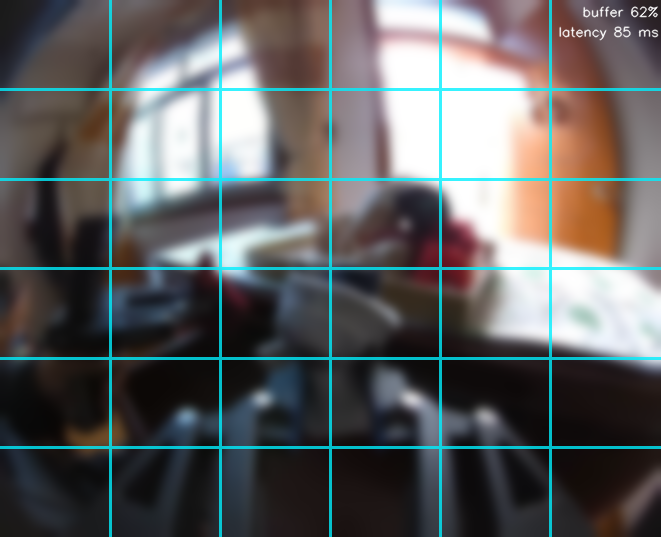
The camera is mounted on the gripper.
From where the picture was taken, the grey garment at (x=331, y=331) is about 10 centimeters away.
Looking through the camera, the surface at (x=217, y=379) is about 33 centimeters away.
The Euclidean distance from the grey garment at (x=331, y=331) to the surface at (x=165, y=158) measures 218 centimeters.
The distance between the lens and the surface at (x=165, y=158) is 149 centimeters.
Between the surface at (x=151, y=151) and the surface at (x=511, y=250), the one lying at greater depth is the surface at (x=151, y=151).
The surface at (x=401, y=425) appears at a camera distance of 7 centimeters.
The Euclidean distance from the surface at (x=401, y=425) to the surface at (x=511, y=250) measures 50 centimeters.
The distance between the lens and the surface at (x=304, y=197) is 122 centimeters.
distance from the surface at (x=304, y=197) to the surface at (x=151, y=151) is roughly 151 centimeters
